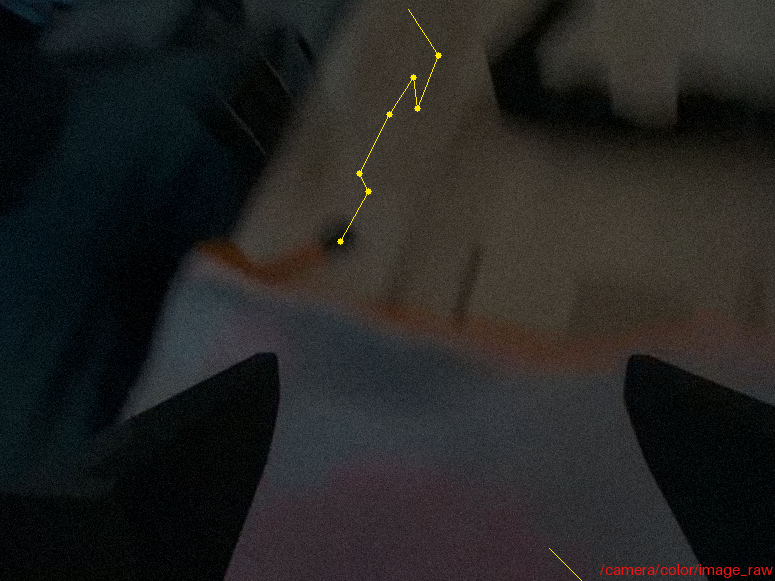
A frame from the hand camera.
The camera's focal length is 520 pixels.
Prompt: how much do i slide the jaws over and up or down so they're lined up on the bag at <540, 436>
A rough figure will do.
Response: Needs 38 millimetres to the right and 65 millimetres down to point at the bag at <540, 436>.

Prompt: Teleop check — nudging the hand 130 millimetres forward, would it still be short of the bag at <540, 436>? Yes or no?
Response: no

